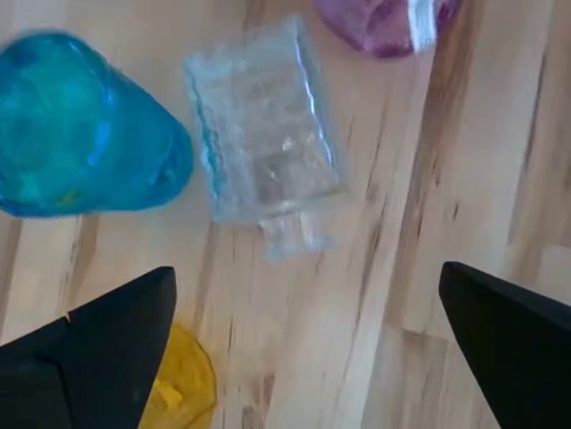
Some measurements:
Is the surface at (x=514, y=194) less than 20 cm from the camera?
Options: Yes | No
Yes
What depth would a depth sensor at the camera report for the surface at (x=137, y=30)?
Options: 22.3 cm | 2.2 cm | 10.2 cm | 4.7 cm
22.3 cm
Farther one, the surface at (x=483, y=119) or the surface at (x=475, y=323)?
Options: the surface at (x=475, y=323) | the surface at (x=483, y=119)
the surface at (x=483, y=119)
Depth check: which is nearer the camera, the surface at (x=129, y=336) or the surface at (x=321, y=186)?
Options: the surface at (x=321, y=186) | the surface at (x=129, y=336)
the surface at (x=129, y=336)
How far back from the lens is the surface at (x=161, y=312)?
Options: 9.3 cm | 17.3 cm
9.3 cm
